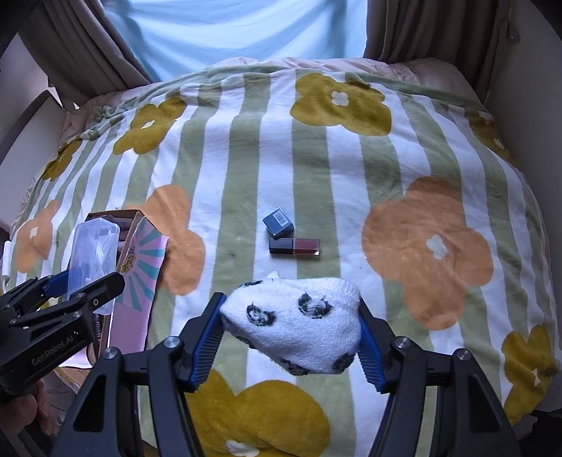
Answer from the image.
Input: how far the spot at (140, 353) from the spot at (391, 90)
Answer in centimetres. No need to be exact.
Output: roughly 73 cm
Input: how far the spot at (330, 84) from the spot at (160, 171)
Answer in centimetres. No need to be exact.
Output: roughly 49 cm
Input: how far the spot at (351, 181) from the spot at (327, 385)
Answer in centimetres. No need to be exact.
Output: roughly 35 cm
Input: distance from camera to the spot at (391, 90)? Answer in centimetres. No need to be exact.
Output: Approximately 50 cm.
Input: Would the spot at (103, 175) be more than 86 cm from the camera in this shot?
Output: no
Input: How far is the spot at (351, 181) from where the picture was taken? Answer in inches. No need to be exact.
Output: I'd estimate 16 in.
